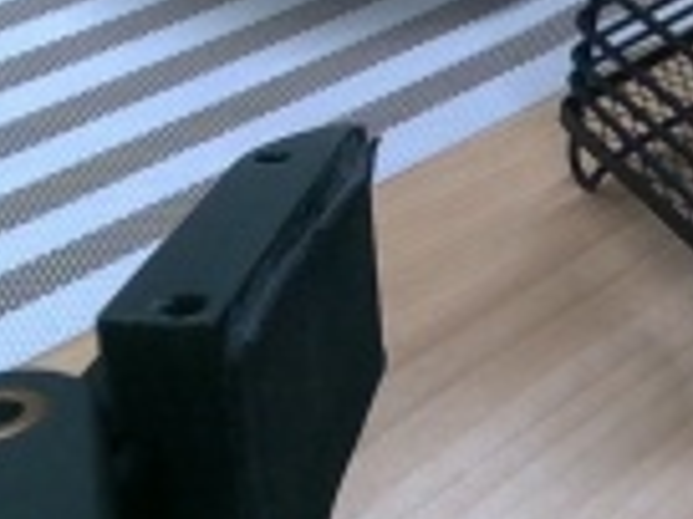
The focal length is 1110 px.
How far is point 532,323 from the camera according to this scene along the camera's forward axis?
26.3 cm

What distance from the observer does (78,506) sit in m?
0.068

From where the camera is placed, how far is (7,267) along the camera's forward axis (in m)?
0.285

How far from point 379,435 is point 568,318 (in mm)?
53

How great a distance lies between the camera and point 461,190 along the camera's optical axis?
0.945 feet

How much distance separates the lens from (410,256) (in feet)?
0.909

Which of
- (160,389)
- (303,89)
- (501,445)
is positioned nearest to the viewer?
(160,389)

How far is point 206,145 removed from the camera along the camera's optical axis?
0.994ft

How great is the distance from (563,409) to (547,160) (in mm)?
75

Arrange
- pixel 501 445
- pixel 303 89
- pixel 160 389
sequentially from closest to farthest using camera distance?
pixel 160 389, pixel 501 445, pixel 303 89

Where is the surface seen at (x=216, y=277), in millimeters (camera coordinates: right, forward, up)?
(-8, 82, -1)

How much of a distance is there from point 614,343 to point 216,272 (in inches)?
7.49

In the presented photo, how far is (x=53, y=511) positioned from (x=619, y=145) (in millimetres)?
237

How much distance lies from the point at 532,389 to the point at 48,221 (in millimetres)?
126

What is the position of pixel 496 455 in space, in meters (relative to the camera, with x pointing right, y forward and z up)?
(0.033, 0.244, -0.043)

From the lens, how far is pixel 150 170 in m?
0.300

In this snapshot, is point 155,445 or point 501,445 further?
point 501,445

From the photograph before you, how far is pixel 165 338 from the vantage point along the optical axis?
0.077 metres

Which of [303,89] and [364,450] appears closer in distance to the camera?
[364,450]

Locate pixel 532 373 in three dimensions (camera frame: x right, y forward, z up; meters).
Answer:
(0.043, 0.255, -0.027)

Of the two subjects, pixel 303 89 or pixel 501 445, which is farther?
pixel 303 89

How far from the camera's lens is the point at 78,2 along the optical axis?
339 mm

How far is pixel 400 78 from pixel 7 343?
0.392ft
